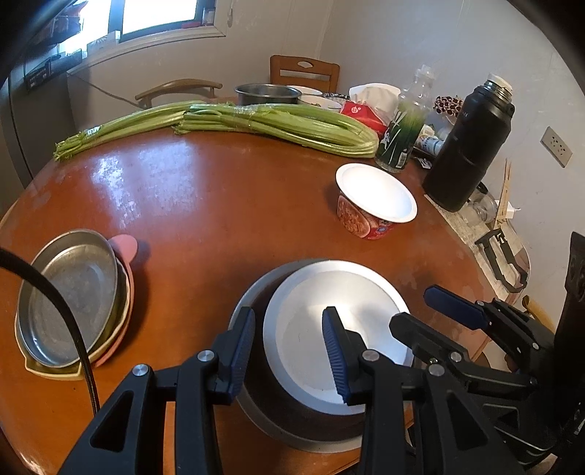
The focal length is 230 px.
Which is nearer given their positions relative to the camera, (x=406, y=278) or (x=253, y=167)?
(x=406, y=278)

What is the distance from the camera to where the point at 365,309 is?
0.539ft

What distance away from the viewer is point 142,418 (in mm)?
42

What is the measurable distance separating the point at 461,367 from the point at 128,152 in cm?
53.2

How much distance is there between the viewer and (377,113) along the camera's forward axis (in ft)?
1.282

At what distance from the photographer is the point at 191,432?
4.2 centimetres

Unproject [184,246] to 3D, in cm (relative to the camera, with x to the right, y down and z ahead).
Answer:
(-11.3, -1.0, 22.1)

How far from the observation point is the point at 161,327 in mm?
166

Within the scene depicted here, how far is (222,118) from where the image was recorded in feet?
1.205

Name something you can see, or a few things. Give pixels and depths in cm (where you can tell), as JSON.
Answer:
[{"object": "steel pot", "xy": [267, 93]}, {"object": "black flask", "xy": [468, 146], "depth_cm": 25.9}, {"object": "larger steel bowl", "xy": [278, 420], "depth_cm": 10.7}, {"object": "red instant-noodle cup", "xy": [377, 201], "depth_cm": 29.3}, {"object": "round wooden table", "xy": [205, 205], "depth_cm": 26.1}, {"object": "white bowl", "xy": [300, 347]}]

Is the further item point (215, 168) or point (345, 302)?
point (215, 168)

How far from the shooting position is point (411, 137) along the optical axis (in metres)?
0.328

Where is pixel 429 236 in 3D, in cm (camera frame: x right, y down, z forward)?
(21.7, -3.0, 30.2)

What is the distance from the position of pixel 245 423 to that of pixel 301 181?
0.308 meters

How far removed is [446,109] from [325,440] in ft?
2.714

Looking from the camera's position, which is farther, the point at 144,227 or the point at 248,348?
the point at 144,227

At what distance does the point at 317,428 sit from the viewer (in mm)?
107

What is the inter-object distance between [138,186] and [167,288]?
7.37 inches
